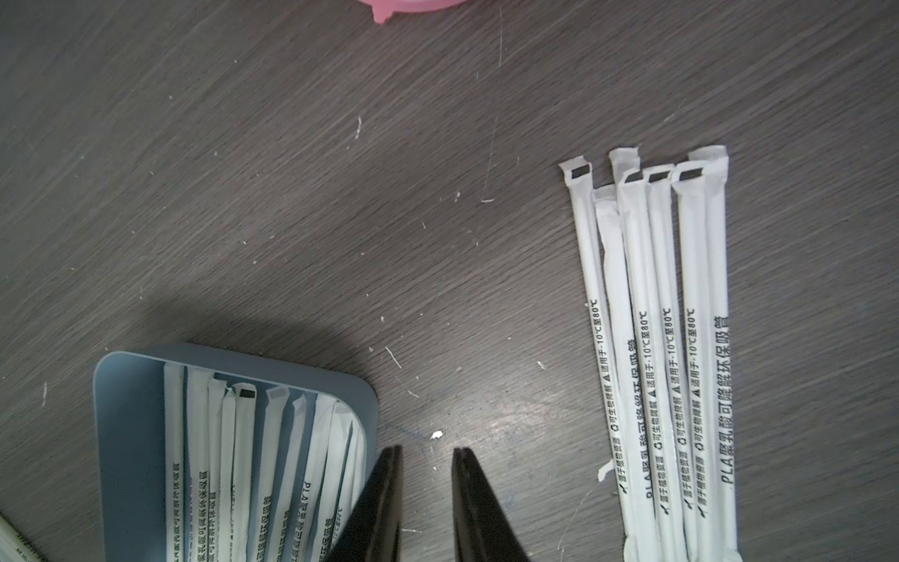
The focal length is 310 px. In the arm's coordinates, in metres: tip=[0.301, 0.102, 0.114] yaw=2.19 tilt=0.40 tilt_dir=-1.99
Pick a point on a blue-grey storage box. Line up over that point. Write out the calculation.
Blue-grey storage box: at (129, 414)
Spot straight below the gripper: (474, 347)
Gap right in the image ~ -0.236 m
Gap up in the image ~ -0.052 m
Image right, in the arm's axes = (cos(yaw), sin(yaw)) = (cos(2.19), sin(2.19)) = (-0.580, 0.814)
Image up, in the arm's axes = (-sin(yaw), cos(yaw)) = (-0.814, -0.580)
Move = gap right * image right + gap up * image up = -0.236 * (-0.580, 0.814) + (-0.052) * (-0.814, -0.580) = (0.179, -0.162) m
New position = tip + move = (0.301, 0.102) + (0.179, -0.162) = (0.480, -0.060) m
Distance to move = sqrt(0.179**2 + (-0.162)**2) = 0.241 m
Lined up already (within 0.02 m)? 0.241 >= 0.02, so no
